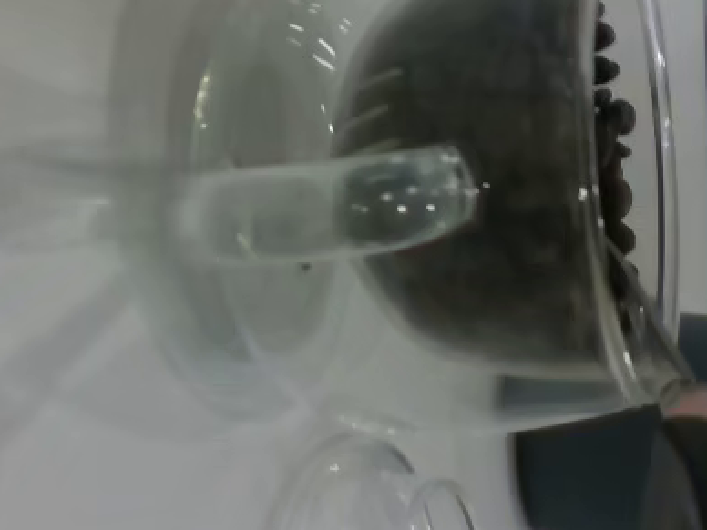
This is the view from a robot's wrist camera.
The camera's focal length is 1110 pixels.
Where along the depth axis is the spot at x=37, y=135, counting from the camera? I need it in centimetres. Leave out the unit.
17.8
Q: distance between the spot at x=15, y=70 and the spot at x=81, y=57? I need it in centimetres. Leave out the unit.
1.7
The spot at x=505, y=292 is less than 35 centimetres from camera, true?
Yep.
